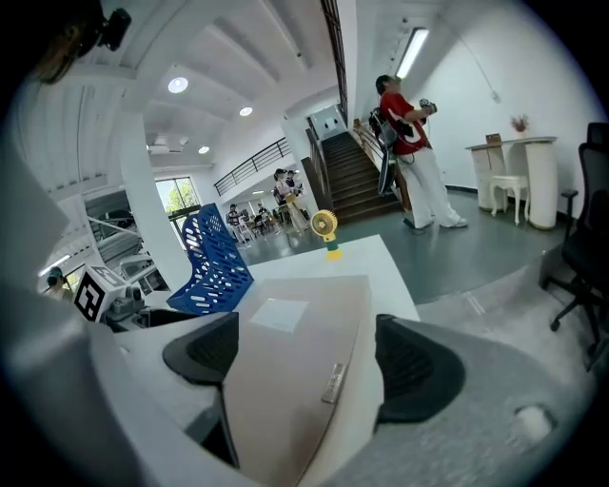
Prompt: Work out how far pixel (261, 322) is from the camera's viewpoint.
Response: Pixel (261, 322) sits about 20.2 centimeters away.

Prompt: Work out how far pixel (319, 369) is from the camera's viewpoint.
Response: Pixel (319, 369) sits about 11.2 centimeters away.

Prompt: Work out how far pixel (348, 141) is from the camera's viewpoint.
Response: Pixel (348, 141) sits about 429.9 centimeters away.

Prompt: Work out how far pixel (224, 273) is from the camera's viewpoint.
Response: Pixel (224, 273) sits about 39.0 centimeters away.

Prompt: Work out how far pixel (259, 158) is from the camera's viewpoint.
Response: Pixel (259, 158) sits about 617.7 centimeters away.

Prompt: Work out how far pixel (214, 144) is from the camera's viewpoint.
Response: Pixel (214, 144) sits about 602.6 centimeters away.

